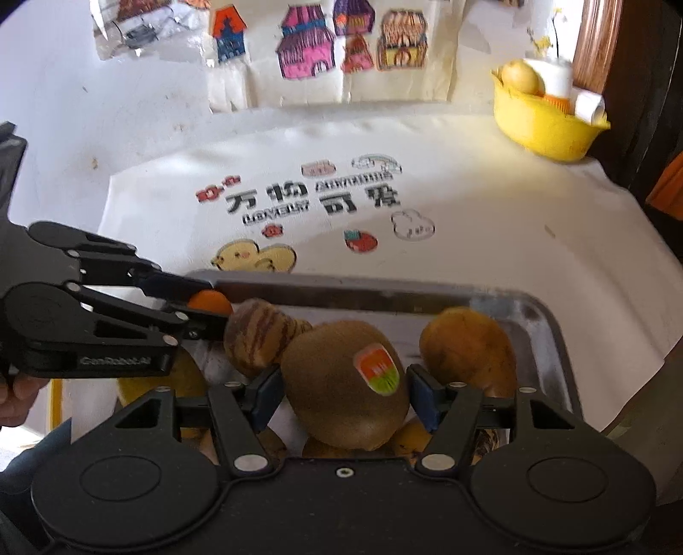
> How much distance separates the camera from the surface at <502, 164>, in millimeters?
368 millimeters
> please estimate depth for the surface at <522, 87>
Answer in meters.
0.311 meters
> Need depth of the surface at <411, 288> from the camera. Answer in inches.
8.8 inches
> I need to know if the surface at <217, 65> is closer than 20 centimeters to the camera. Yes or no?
No
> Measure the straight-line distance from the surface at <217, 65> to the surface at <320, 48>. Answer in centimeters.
13.8 centimeters
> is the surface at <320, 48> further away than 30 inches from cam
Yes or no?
No
